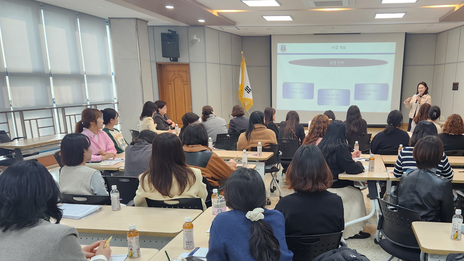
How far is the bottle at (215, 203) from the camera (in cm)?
302.1
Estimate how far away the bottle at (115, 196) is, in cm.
306.8
